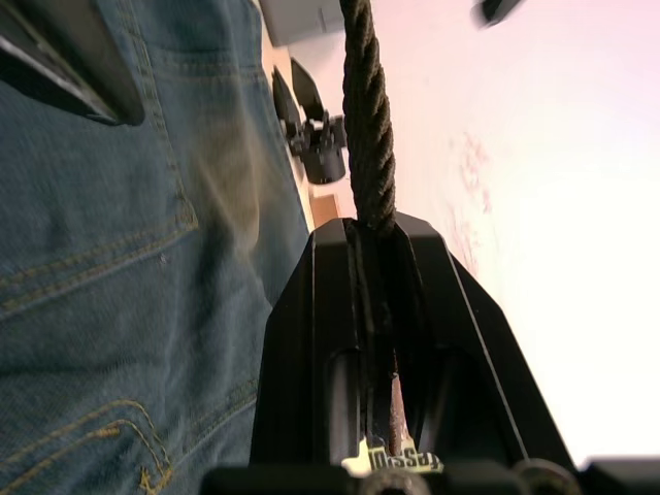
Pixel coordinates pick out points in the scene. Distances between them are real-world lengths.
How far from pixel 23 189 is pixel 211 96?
0.496 feet

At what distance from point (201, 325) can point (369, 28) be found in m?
0.16

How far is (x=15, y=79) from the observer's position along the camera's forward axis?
6.7cm

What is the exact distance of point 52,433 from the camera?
0.356 feet

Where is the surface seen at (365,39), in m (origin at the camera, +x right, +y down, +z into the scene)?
(0.007, -0.038, 0.075)

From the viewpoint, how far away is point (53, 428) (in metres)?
0.11

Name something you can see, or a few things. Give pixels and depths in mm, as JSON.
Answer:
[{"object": "braided belt", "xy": [369, 123], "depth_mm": 77}]

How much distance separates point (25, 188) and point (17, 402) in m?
0.06

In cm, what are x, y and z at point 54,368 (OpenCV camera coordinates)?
(-7.9, 3.6, 11.4)

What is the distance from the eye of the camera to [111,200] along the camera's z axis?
0.489 feet

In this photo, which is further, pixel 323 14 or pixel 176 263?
pixel 323 14

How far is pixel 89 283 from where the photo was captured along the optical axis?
0.13 m

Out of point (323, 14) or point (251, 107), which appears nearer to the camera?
point (251, 107)

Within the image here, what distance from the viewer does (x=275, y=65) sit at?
474 mm

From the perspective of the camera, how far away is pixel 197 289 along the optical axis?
19.5 centimetres

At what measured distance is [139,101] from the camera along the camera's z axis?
87mm

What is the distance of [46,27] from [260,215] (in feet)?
0.79

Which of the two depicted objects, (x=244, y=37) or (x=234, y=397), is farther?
(x=244, y=37)
